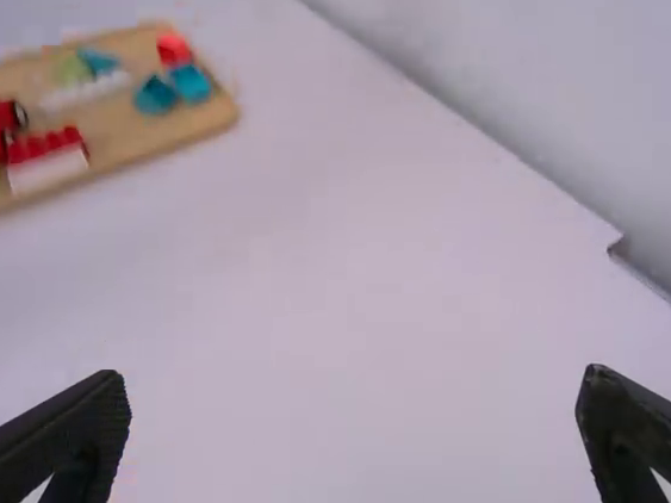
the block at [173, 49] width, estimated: 0.035 meters
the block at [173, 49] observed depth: 0.536 meters
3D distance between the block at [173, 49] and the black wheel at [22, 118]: 0.174 meters
